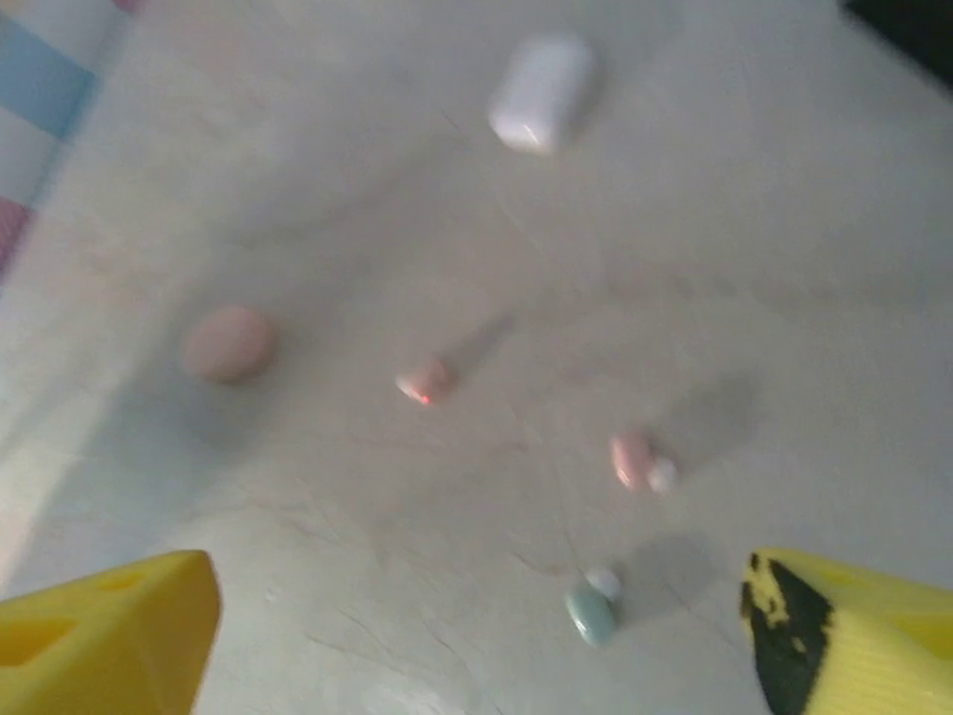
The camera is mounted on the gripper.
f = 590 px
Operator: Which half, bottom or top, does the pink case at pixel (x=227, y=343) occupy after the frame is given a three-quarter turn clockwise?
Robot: Bottom.
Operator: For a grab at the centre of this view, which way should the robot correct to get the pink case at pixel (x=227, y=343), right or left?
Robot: Left.
